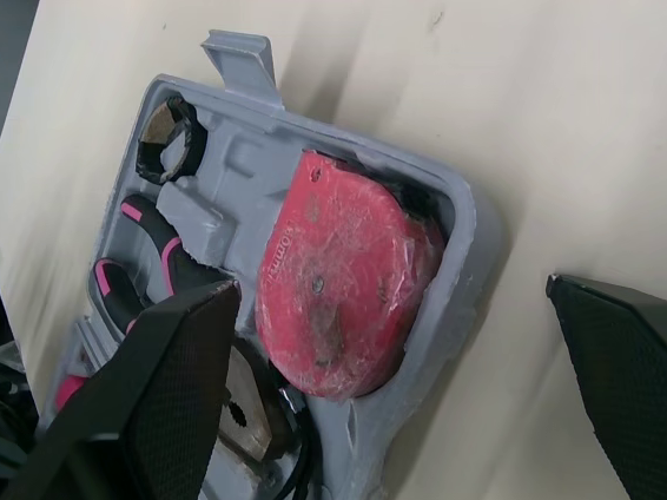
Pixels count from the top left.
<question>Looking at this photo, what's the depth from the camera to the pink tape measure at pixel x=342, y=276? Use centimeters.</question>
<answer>10.6 cm</answer>
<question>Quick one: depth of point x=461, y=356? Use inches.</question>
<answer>4.3 in</answer>
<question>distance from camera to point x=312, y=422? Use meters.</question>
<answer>0.131 m</answer>
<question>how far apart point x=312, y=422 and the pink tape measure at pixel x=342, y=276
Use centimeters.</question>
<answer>5.0 cm</answer>
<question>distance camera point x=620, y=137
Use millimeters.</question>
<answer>93 mm</answer>
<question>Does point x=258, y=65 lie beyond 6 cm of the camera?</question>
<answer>yes</answer>
